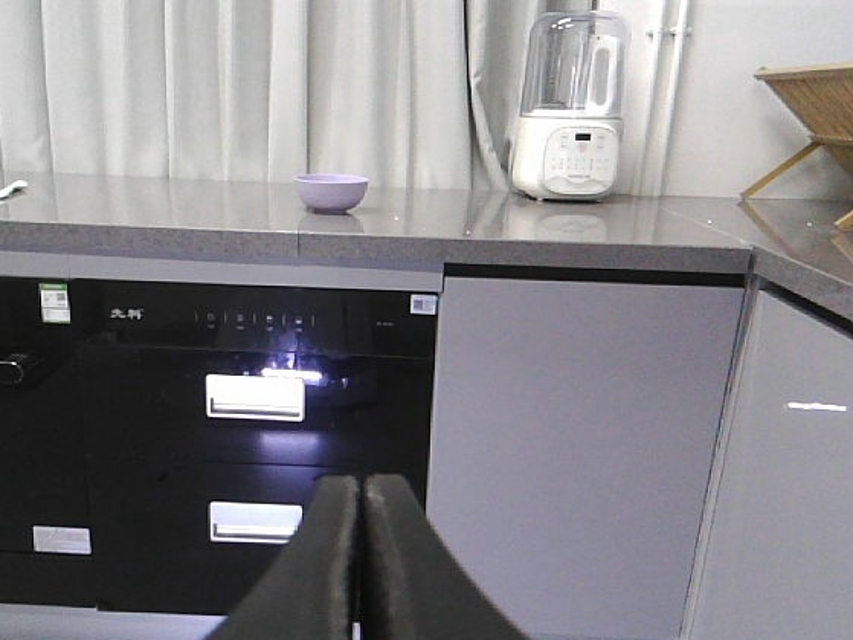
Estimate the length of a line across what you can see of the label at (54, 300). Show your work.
Physical span: about 6.5 cm
Opposite edges: (54, 283), (54, 323)
Span in the image = 323 - 283 = 40 px
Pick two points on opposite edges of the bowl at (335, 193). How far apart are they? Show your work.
Physical span: about 11.4 cm
Opposite edges: (298, 193), (363, 193)
Span in the image = 363 - 298 = 65 px
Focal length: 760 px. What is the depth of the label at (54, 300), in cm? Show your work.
Depth = focal length * physical span / span in the image = 760 * 6.5 / 40 = 123.5 cm
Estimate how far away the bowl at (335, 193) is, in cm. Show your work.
Depth = focal length * physical span / span in the image = 760 * 11.4 / 65 = 133.3 cm
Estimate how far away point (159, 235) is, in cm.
116.6
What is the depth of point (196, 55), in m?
1.703
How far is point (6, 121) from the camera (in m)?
1.758
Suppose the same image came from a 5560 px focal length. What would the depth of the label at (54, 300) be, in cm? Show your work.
Depth = focal length * physical span / span in the image = 5560 * 6.5 / 40 = 903.5 cm
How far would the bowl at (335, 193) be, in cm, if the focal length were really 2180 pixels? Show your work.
Depth = focal length * physical span / span in the image = 2180 * 11.4 / 65 = 382.3 cm
